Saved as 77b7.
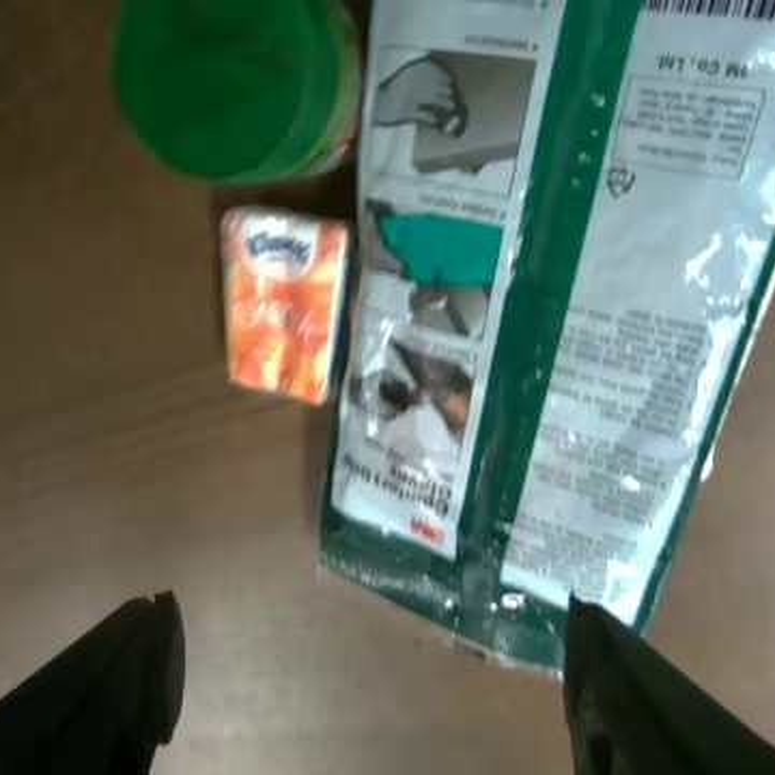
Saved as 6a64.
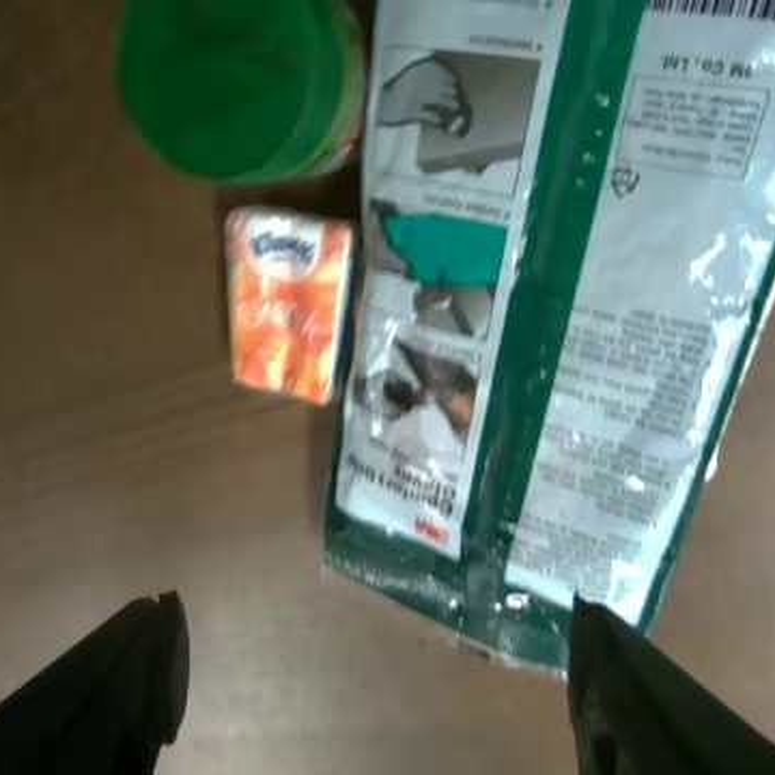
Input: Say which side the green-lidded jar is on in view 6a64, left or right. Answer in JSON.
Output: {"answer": "left"}
